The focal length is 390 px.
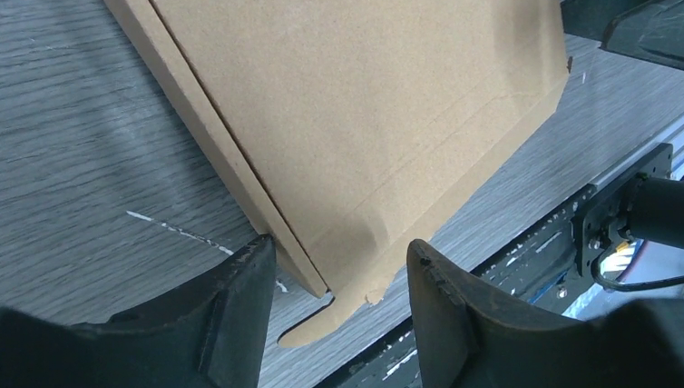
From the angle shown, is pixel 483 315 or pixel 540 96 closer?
pixel 483 315

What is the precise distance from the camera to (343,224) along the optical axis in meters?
0.16

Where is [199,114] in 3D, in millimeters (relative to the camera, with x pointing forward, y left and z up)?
(125, 45, 25)

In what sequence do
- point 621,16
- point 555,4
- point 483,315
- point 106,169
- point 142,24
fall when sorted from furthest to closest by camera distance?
point 555,4 > point 621,16 > point 106,169 > point 142,24 > point 483,315

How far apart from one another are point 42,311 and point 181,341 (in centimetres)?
10.5

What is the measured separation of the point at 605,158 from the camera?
1.193 ft

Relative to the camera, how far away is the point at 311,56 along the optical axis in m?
0.14

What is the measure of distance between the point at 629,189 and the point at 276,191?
385 mm

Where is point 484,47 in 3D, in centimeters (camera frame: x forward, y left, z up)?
(19.3, -7.1, 7.2)

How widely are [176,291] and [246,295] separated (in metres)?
0.02

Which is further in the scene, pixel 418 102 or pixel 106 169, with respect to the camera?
pixel 418 102

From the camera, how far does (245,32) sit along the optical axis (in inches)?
5.01

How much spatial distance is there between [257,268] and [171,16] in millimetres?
78

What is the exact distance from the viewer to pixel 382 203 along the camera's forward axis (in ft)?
0.56

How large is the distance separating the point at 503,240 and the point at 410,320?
9.9cm

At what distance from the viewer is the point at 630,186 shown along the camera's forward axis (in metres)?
0.38

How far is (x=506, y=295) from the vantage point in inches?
3.49

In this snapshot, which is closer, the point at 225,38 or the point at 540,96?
the point at 225,38

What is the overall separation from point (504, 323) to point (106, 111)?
0.14 metres

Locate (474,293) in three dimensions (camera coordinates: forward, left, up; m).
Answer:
(0.088, -0.030, -0.022)

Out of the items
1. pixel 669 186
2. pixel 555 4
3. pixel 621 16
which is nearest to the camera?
pixel 621 16

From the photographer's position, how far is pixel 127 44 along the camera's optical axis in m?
0.13

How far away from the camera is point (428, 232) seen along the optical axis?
0.643ft
